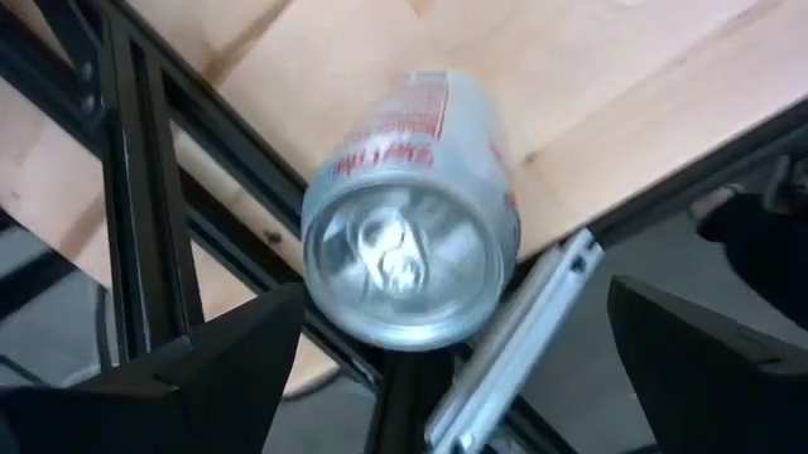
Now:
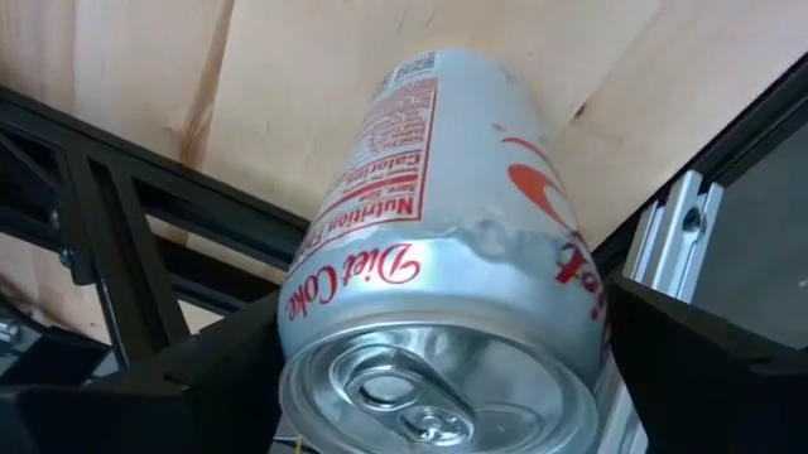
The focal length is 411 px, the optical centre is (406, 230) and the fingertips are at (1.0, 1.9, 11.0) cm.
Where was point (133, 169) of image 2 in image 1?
[163, 62]
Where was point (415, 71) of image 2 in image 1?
[434, 78]
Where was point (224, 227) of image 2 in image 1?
[218, 139]
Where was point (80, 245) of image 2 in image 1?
[109, 98]
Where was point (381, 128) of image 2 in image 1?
[410, 98]
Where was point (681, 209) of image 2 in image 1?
[571, 255]
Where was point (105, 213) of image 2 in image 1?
[136, 84]
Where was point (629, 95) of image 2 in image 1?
[566, 159]
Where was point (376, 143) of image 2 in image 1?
[408, 104]
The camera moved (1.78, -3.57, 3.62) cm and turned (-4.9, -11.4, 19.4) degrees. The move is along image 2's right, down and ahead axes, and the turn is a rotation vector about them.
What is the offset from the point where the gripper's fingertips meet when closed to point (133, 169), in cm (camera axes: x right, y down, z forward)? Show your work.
Same point in image 1: (163, 62)
Lens distortion: small
Without the rotation = (163, 62) rotated by (4.9, 11.4, -19.4) degrees = (214, 112)
Disparity in x = 214 − 133 = 81 px
Pixels from centre = 214 − 406 = -192 px
Depth = (focal length × move right − pixels from centre × move ahead) ÷ disparity = (411 × 1.78 − (-192) × 3.62) ÷ 81 = (731.58 − (-695.04)) ÷ 81 = 1426.62 ÷ 81 = 17.6 cm
Right of the camera ≈ -11.8 cm
Down from the camera ≈ -2.7 cm
Offset = (right, down, depth) − fingertips = (-11.8, -2.7, 17.6) − (1.0, 1.9, 11.0) = (-12.8, -4.6, 6.6) cm
Between the fingers? no
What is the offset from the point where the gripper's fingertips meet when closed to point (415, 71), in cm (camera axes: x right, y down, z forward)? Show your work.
Same point in image 1: (434, 78)
Lens distortion: small
Without the rotation = (434, 78) rotated by (4.9, 11.4, -19.4) degrees = (457, 18)
Disparity in y = 18 − 71 = -53 px
Pixels from centre = 18 − 230 = -212 px
Depth = (focal length × move down − pixels from centre × move ahead) ÷ disparity = (411 × (-3.57) − (-212) × 3.62) ÷ (-53) = (-1467.27 − (-767.44)) ÷ (-53) = -699.83 ÷ (-53) = 13.2 cm
Right of the camera = (x − centre x) × depth ÷ focal length = (415 − 406) × 13.2 ÷ 411 = 0.3 cm
Down from the camera = (y − centre y) × depth ÷ focal length = (71 − 230) × 13.2 ÷ 411 = -5.1 cm
Offset = (right, down, depth) − fingertips = (0.3, -5.1, 13.2) − (1.0, 1.9, 11.0) = (-0.7, -7.0, 2.2) cm
Between the fingers? no
